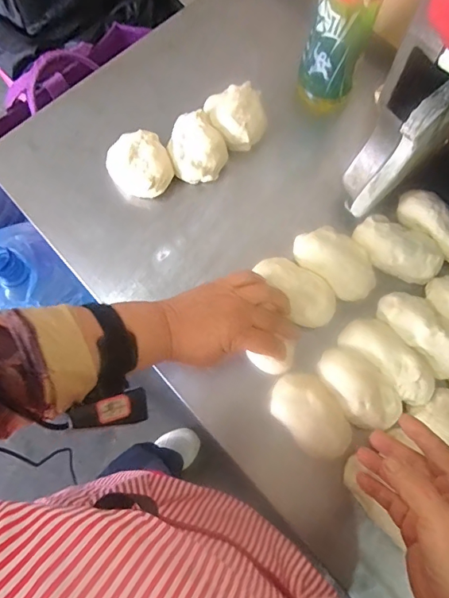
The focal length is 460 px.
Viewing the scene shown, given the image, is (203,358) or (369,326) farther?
(369,326)

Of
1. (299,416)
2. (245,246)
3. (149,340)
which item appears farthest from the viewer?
(245,246)

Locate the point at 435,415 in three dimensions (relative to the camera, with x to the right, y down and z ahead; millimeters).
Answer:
(203, 113, 448)

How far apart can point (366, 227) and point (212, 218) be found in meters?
0.171

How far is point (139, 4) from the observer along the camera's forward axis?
0.944 m

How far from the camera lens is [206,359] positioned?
1.381 ft

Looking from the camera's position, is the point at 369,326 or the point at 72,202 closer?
the point at 369,326

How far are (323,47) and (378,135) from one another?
0.126m

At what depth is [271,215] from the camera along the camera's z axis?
1.762 ft

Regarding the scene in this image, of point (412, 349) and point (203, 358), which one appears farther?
point (412, 349)

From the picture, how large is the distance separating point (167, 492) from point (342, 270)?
0.282 metres

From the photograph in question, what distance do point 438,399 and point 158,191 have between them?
36.6cm

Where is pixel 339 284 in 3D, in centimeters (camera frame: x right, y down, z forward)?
(12.2, -1.5, 49.3)

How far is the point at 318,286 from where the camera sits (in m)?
0.488

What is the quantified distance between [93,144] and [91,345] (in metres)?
0.310

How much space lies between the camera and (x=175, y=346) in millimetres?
415

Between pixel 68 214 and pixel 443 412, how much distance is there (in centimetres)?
45.9

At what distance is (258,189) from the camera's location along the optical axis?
54.9 cm

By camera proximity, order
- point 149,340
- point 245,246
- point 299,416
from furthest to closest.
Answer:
point 245,246 → point 299,416 → point 149,340

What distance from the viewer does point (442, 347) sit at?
464 mm

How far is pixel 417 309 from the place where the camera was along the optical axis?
1.545 ft

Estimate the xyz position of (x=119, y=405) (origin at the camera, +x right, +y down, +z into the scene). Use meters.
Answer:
(-0.090, 0.091, 0.393)

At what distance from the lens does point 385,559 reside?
439 millimetres
